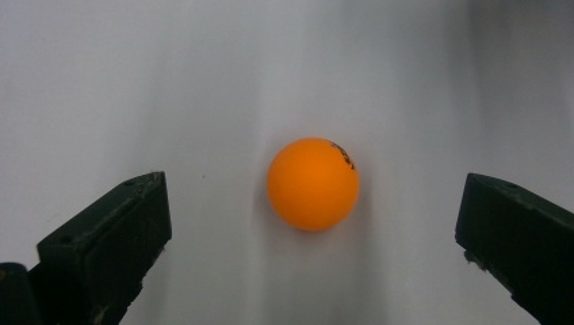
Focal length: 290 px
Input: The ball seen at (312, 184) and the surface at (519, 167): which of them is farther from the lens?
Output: surface at (519, 167)
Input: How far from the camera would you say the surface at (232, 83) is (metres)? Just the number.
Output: 0.18
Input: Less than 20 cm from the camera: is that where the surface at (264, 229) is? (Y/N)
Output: Y
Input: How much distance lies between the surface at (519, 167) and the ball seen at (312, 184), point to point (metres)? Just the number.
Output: 0.11
